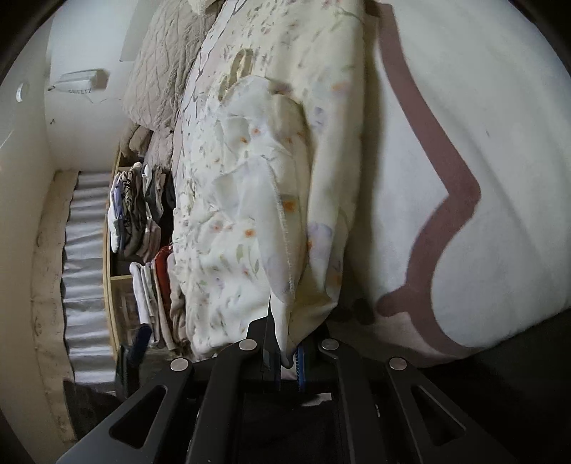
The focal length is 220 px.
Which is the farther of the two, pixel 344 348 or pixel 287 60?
pixel 287 60

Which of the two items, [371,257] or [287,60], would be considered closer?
[371,257]

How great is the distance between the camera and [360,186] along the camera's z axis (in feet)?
0.276

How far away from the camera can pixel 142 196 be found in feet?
1.994

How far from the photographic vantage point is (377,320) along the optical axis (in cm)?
8.5

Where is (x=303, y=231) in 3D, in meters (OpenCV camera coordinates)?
(0.007, -0.005, 0.088)

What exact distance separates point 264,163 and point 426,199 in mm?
70

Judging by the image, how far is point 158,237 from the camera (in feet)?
2.143

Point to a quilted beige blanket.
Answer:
[161, 61]

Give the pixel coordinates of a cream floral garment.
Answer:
(256, 200)

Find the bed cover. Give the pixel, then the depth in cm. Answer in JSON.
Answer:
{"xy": [464, 160], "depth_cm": 4.7}

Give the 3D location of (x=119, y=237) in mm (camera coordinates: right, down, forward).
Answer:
(-600, -25, 625)

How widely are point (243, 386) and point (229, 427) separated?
0.078 ft

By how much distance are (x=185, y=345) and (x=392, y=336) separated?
0.579 metres

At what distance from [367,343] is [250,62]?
0.283m

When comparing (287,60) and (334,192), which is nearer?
(334,192)

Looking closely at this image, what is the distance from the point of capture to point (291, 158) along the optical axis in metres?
0.095

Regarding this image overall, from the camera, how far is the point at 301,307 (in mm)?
86

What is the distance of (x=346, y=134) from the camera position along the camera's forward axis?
80 mm

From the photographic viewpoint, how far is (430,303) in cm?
6.4
